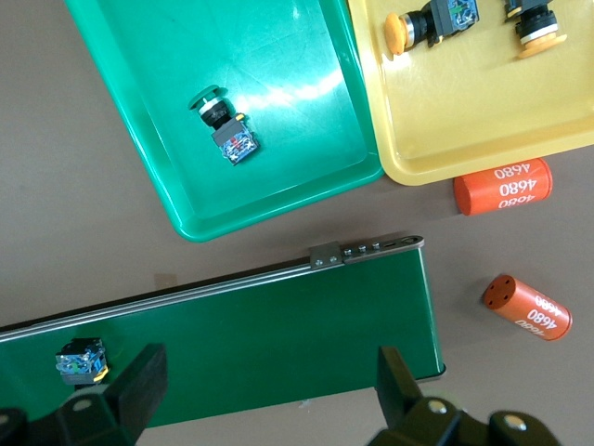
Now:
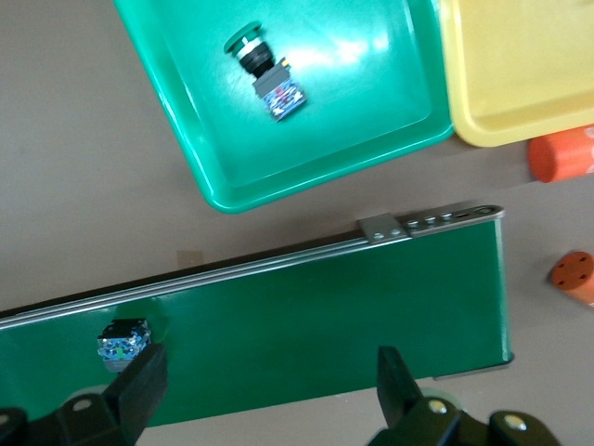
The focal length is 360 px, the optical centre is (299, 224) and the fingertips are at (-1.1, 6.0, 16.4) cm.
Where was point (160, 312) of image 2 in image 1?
[114, 332]
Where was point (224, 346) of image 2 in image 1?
[183, 359]
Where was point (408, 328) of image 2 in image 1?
[351, 343]
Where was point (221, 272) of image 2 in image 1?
[184, 294]
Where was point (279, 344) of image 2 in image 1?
[233, 358]
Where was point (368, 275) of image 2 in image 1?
[311, 296]
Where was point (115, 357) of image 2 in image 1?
[71, 371]
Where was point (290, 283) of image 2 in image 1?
[237, 305]
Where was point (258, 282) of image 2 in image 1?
[209, 304]
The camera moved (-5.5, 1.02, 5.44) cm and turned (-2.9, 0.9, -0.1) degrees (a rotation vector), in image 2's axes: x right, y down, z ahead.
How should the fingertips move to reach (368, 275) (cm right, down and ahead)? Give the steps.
Same point in image 1: (311, 296)
Lens distortion: small
With the camera's turn undone = (311, 296) rotated by (2.9, -0.9, 0.1) degrees = (305, 277)
Parallax in x = 305 - 368 = -63 px
Pixels from centre = 305 - 299 = 6 px
Depth = (focal length · move right - pixels from centre · move ahead) / parallax = (360 · (-5.5) - 6 · 5.44) / (-63) = (-1980 - 32.64) / (-63) = -2012.64 / (-63) = 31.9 cm
Right of the camera = (x - centre x) · depth / focal length = (368 - 299) · 31.9 / 360 = 6.1 cm
Down from the camera = (y - centre y) · depth / focal length = (275 - 224) · 31.9 / 360 = 4.5 cm
Offset = (right, down, depth) - fingertips = (6.1, 4.5, 31.9) - (-1.1, 6.0, 16.4) = (7.2, -1.5, 15.5) cm
If I closed now, would that point be between the fingertips? no
